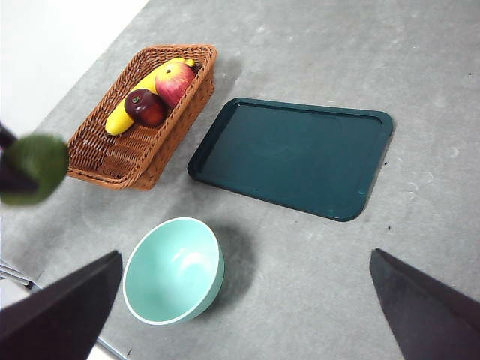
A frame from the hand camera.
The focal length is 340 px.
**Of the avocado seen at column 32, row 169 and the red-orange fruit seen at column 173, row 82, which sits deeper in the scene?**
the red-orange fruit

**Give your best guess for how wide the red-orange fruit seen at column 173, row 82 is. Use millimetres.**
68 mm

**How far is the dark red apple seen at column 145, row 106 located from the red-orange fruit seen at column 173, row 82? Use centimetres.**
6.0 cm

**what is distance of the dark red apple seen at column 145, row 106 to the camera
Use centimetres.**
54.8 cm

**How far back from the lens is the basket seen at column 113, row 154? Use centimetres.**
59.8 cm

